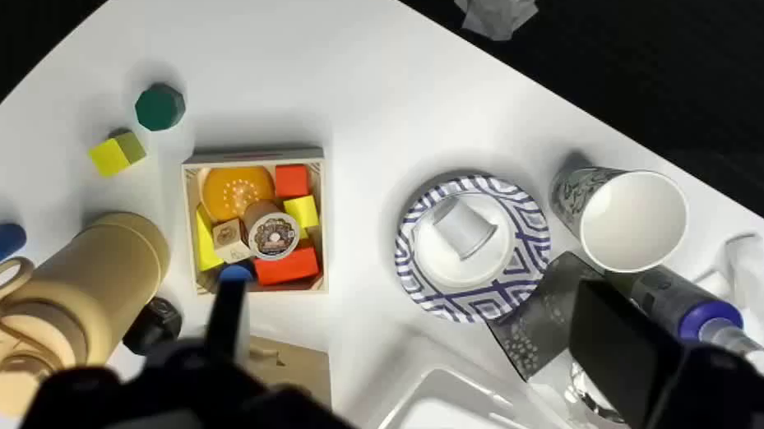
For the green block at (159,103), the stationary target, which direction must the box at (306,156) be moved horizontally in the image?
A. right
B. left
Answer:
B
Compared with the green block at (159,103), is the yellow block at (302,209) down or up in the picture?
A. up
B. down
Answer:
B
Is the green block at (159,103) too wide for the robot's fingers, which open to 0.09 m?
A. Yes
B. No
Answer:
B
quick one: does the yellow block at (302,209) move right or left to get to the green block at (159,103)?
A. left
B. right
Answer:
A
